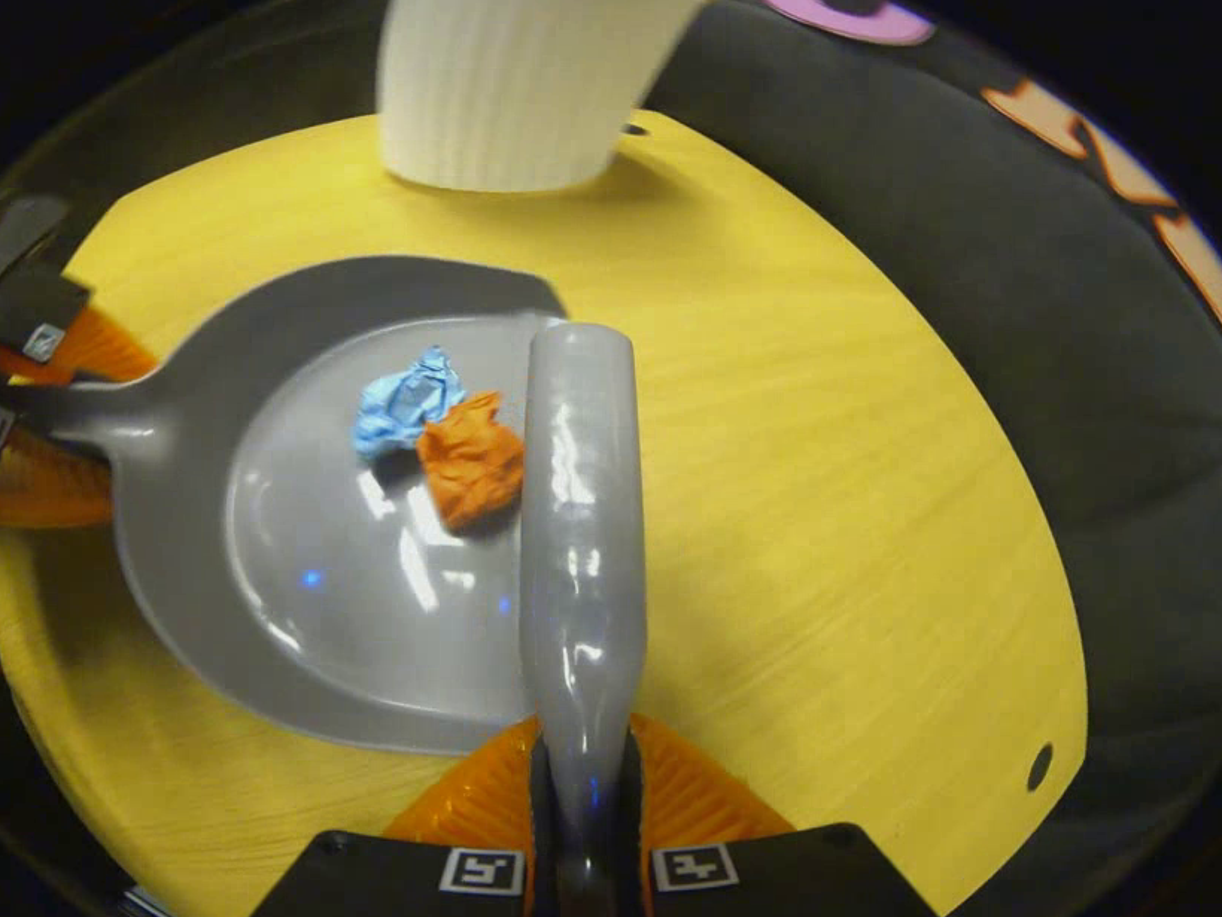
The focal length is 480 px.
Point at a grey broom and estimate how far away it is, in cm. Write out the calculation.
Location: (583, 525)
Edges: (523, 672), (641, 672)
Size in pixels = 641 - 523 = 118 px
Actual size ≈ 2.9 cm
Depth = focal length * actual size / size in pixels = 480 * 2.9 / 118 = 11.8 cm
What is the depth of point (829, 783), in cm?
18.2
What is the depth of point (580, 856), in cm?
8.7
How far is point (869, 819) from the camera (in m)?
0.18
